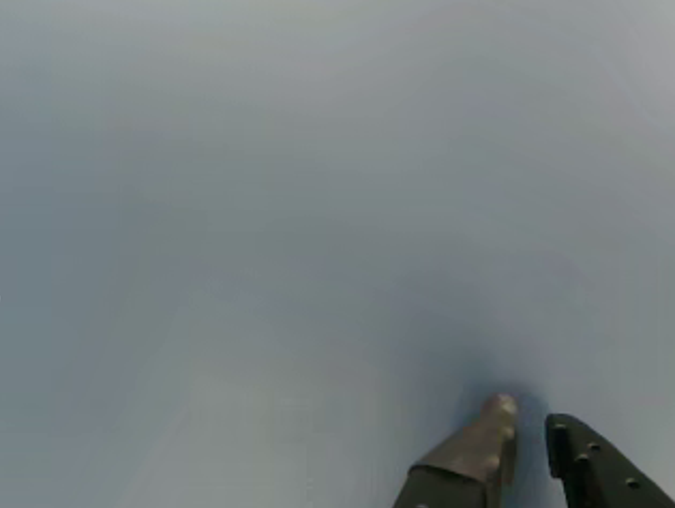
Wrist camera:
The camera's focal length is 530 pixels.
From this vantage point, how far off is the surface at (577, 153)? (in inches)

4.7 inches

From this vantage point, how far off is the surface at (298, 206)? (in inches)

5.2 inches

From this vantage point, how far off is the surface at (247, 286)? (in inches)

5.3 inches

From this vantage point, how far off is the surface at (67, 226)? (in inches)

5.7 inches

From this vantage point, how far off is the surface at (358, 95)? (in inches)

5.2 inches

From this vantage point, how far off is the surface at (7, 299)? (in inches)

5.7 inches

